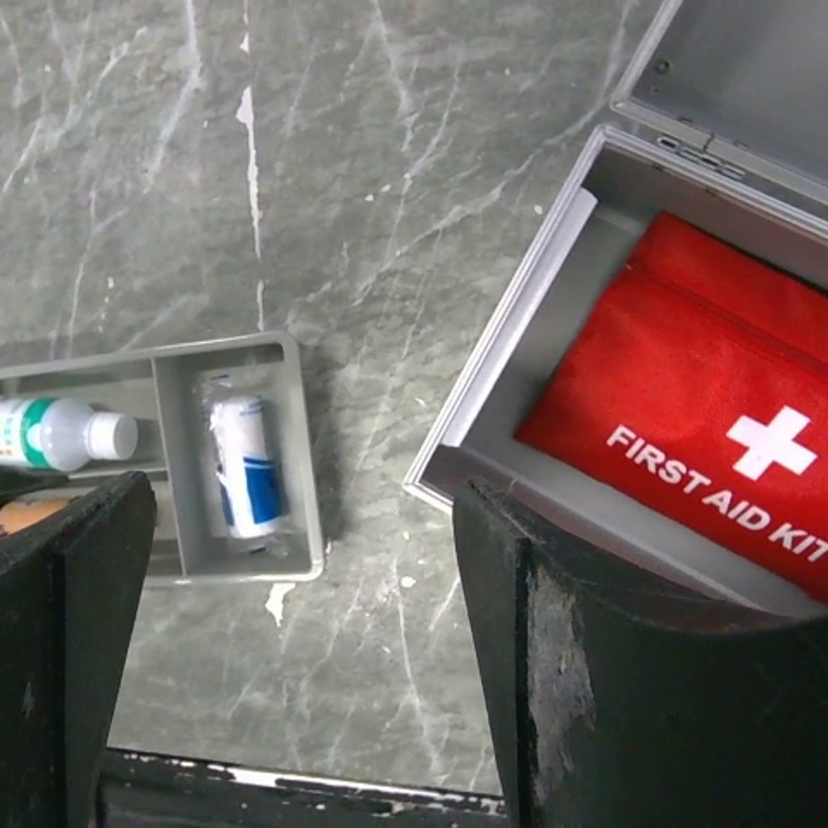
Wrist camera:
Operator: Which way is the white bottle located at (x=30, y=432) from the fingertips, left or right, and how far (cm)? Round it. Count left as positive.
Robot: 18
Operator: Which way is the case located at (x=739, y=104) from the fingertips, left or right, and how far (cm)? Round it. Count left as positive.
Robot: -16
Operator: Compute the distance along the gripper's forward axis from the finger tips to the white bottle located at (x=30, y=432). I need it in cm. Round it.
Robot: 17
Operator: I need the approach-axis distance from the fingertips to the case located at (x=739, y=104). I need it in cm. Round it.
Robot: 17
